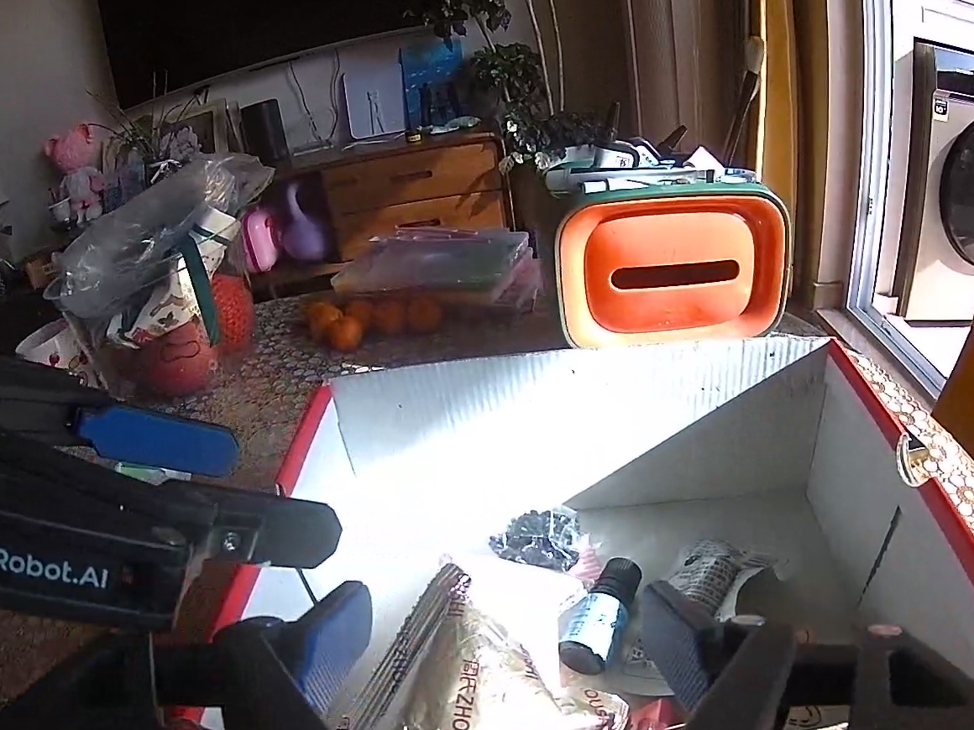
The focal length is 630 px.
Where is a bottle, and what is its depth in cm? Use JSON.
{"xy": [594, 628], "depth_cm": 27.8}
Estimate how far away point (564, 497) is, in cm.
37.2
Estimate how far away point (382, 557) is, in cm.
36.4
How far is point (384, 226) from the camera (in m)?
1.75
